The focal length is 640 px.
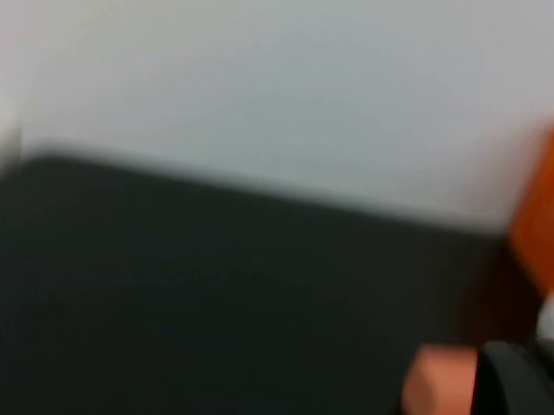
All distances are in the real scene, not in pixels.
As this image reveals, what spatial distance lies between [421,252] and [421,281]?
0.166 feet

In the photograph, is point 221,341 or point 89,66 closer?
point 221,341

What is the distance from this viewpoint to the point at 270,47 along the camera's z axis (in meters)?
0.576

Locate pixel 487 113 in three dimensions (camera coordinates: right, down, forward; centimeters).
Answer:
(19.5, -8.7, 60.6)

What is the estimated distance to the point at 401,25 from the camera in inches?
22.31

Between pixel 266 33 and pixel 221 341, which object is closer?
pixel 221 341

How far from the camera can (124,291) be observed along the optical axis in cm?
45.8

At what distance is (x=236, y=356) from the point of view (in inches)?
16.48

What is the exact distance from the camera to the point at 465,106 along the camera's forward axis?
60.3cm

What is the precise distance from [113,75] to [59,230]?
162mm

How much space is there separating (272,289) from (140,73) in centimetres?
24.0

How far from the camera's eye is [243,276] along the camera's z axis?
504 mm

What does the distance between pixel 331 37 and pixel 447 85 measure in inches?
4.58

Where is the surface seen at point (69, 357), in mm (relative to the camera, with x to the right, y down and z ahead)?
(-125, 91, 389)

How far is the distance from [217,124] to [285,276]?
17.9cm

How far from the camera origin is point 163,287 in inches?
18.54

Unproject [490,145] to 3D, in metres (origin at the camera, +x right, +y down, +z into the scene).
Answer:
(0.204, -0.059, 0.623)

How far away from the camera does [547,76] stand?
0.589 m

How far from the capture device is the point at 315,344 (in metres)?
0.447

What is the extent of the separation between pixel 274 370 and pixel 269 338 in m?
0.032
